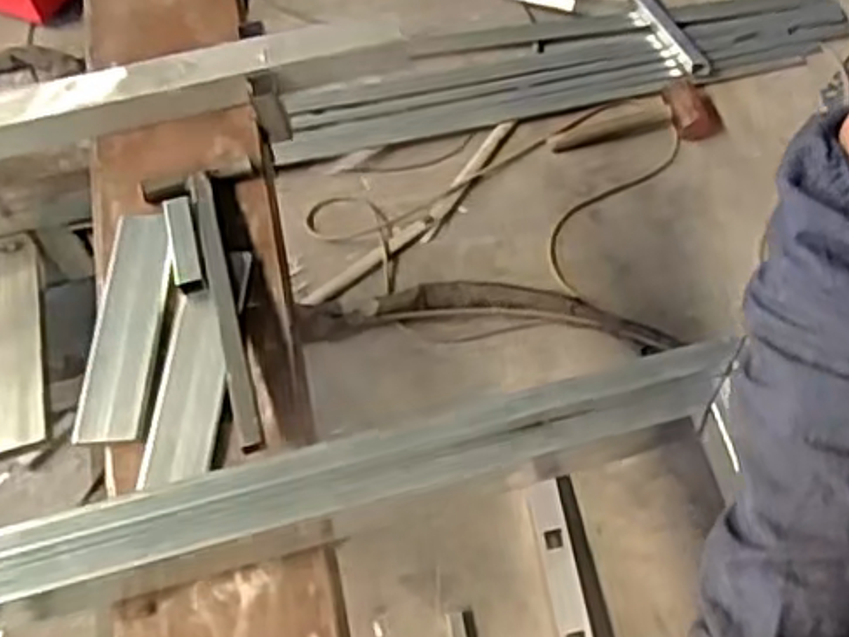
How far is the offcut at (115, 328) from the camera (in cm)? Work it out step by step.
Edge pixels: (149, 212), (105, 445)
True size: about 18.8 cm
Size in pixels = sqrt((149 - 105)^2 + (445 - 212)^2) = 237 px
Focal length: about 970 px
Distance from the camera = focal length * true size / size in pixels = 970 * 18.8 / 237 = 76.9 cm
